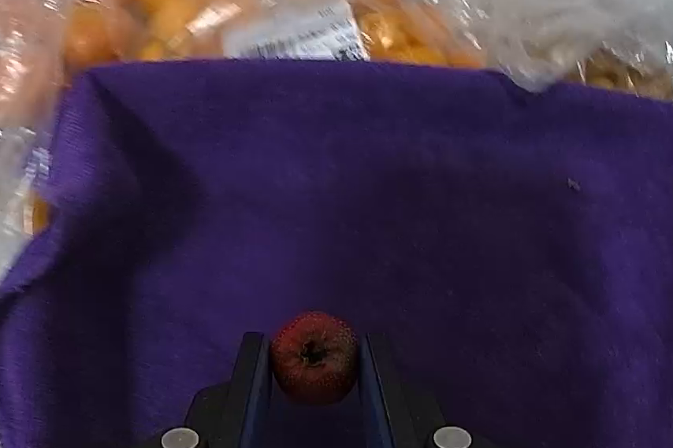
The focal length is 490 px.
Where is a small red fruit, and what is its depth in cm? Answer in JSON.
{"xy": [314, 351], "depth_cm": 11.1}
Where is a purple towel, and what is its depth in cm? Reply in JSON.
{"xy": [507, 230], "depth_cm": 18.9}
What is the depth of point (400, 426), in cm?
8.1
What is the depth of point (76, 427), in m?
0.110
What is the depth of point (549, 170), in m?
0.211
